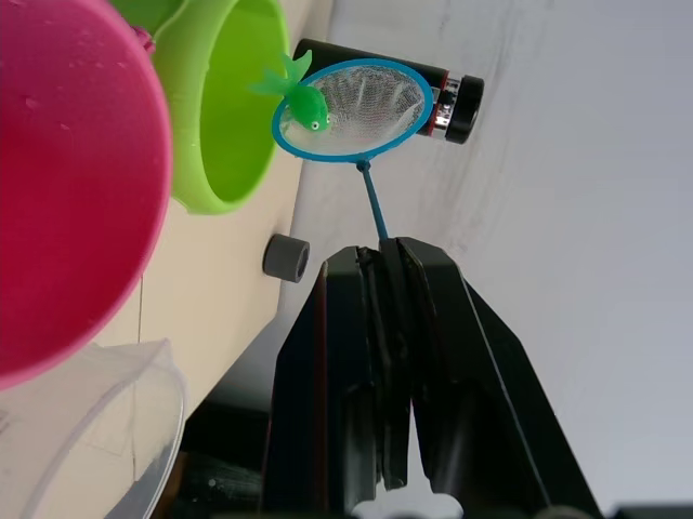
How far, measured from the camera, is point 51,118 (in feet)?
0.47

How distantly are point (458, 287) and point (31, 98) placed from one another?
0.15 metres

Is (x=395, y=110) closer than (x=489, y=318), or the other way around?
(x=489, y=318)

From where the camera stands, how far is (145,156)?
147 mm

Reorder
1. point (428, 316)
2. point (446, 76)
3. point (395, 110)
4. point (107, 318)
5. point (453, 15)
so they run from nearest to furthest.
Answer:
1. point (428, 316)
2. point (107, 318)
3. point (395, 110)
4. point (446, 76)
5. point (453, 15)

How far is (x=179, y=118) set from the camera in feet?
0.56

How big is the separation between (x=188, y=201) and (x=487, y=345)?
0.17 meters

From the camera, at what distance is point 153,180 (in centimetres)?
15.0

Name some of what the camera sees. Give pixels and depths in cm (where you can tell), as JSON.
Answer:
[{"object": "green fish", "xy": [299, 100], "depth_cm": 21.4}, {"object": "net", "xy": [353, 109]}]

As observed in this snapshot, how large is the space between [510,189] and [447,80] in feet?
0.93

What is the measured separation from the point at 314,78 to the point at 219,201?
0.08 meters

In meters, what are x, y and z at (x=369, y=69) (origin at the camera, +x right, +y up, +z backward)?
(0.012, 0.093, -0.211)

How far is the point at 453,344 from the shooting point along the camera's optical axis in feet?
0.20

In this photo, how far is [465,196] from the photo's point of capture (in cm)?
68.9

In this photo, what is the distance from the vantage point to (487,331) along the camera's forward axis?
6.4 centimetres

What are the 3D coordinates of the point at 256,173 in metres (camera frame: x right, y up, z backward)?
(-0.050, 0.046, -0.235)

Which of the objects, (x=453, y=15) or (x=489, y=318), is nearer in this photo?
(x=489, y=318)

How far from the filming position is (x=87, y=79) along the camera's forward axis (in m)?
0.13
